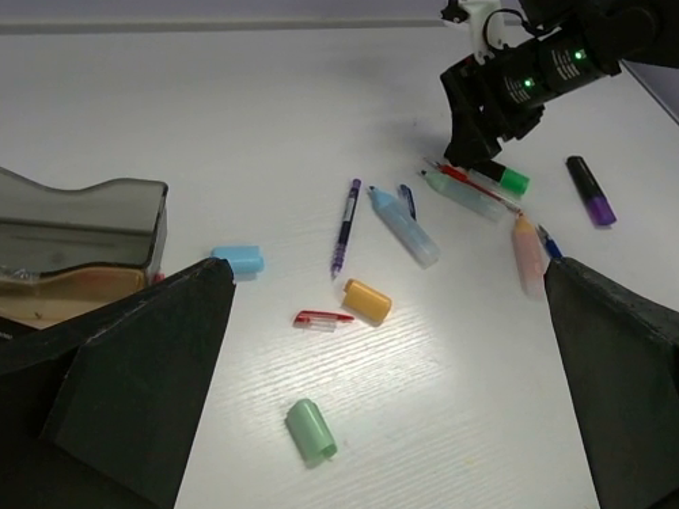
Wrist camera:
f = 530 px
1. Does the green cap @ (306, 425) appear on the left or right relative to the tool tip?
Confirmed: left.
2. Quick one: fingertip distance to the blue cap @ (246, 259)?
Distance is 332 millimetres.
3. Estimate how much forward motion is left before the fingertips come level with the green cap @ (306, 425).
That'd be 40 millimetres.
